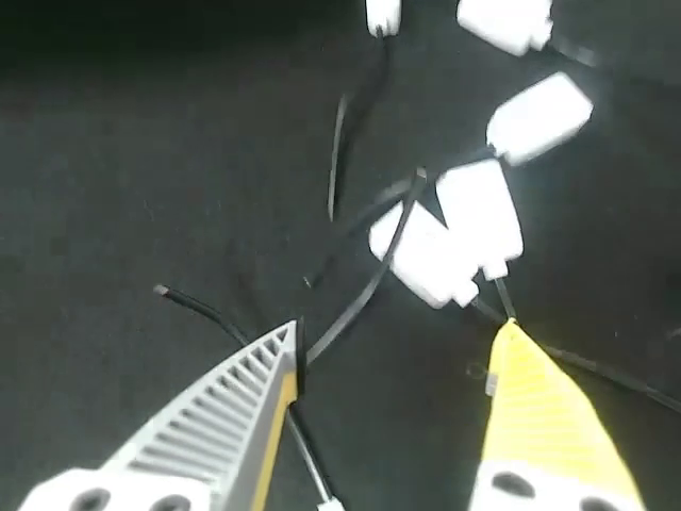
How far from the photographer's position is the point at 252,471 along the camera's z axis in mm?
87

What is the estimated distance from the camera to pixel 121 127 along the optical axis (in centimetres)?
25.5

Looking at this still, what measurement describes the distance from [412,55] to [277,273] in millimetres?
144

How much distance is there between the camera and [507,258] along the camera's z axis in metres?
0.235

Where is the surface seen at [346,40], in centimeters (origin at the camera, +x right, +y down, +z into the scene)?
(1.0, -11.7, 27.2)

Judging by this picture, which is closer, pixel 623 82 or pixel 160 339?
pixel 160 339

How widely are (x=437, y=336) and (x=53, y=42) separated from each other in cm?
26.0

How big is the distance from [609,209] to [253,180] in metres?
0.184

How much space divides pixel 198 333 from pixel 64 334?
0.203 ft

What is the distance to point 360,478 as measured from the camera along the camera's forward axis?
0.217m

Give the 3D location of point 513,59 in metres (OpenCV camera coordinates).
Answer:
(0.103, -0.107, 0.272)

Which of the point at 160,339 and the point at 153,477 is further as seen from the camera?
the point at 160,339

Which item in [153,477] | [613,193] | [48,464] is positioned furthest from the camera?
[613,193]

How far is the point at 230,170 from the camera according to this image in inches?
9.85

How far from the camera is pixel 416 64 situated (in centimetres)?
27.0

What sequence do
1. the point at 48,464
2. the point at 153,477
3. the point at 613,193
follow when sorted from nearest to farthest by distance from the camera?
the point at 153,477
the point at 48,464
the point at 613,193

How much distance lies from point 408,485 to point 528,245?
0.422 feet

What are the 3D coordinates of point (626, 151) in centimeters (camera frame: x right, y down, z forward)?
(15.8, -5.2, 25.9)

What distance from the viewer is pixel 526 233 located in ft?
0.807

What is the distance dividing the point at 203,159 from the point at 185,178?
1.4 centimetres

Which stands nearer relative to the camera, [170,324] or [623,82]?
[170,324]

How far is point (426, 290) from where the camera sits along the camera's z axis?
0.759 ft

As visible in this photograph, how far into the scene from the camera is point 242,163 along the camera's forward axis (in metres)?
0.251
